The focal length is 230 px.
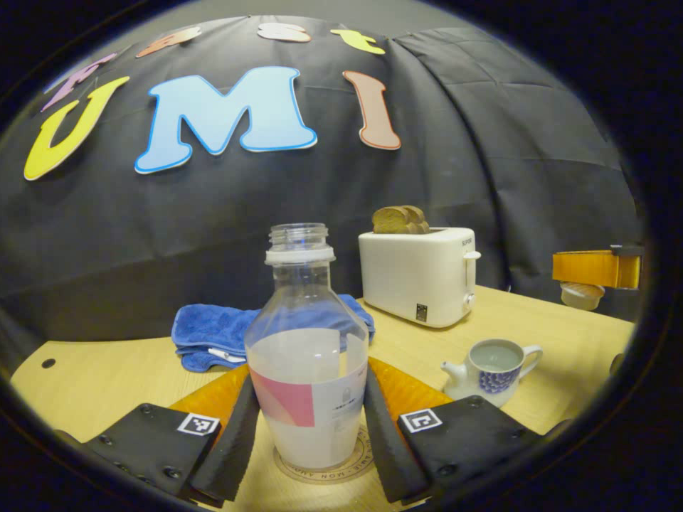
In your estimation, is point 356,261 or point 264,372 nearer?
point 264,372

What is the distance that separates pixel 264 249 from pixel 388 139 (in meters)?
0.440

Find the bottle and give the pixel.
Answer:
(307, 355)

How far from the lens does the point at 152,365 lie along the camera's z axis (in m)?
0.235

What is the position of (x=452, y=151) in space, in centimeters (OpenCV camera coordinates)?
(36.1, -36.5, 57.8)

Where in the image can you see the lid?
(581, 295)

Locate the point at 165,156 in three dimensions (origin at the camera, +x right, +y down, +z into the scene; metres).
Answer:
(-0.330, -0.229, 0.303)

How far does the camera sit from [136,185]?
0.942 feet

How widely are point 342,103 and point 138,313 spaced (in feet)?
2.382

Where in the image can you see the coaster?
[324,476]

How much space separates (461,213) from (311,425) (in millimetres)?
672

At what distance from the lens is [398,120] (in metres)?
0.524

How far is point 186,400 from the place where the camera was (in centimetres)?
6.6

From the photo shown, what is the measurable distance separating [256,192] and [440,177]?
49.6cm

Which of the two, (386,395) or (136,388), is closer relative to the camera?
(386,395)

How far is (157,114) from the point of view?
0.900 feet

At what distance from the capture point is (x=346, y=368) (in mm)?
91

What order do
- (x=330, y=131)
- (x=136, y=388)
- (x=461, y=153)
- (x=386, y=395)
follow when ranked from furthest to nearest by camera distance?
(x=461, y=153) → (x=330, y=131) → (x=136, y=388) → (x=386, y=395)

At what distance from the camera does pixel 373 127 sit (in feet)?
1.617

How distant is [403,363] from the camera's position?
0.275 meters

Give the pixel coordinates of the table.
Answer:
(112, 370)

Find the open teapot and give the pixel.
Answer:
(491,370)
